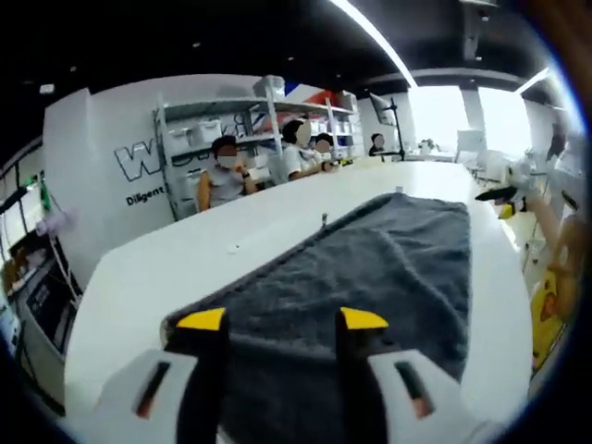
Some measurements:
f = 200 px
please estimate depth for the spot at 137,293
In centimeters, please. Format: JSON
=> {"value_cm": 29.7}
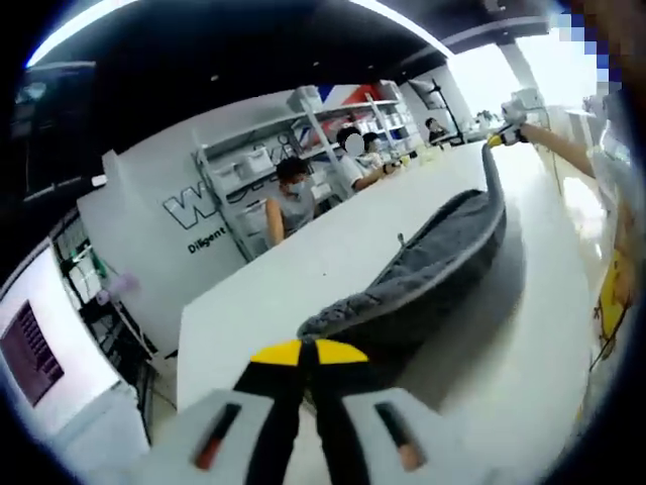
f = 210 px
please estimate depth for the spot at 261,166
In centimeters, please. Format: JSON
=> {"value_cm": 226.2}
